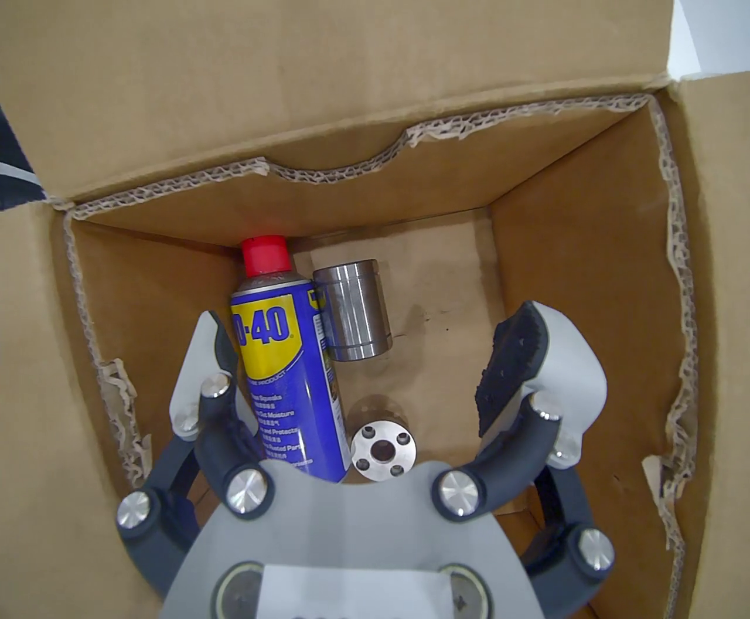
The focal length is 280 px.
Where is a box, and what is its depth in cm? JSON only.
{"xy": [176, 132], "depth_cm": 9.1}
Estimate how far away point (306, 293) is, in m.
0.204
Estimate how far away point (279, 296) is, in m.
0.192
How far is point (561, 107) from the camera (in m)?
0.089
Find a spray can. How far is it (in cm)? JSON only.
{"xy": [293, 387], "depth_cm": 19.5}
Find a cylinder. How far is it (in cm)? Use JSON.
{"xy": [350, 291], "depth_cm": 19.6}
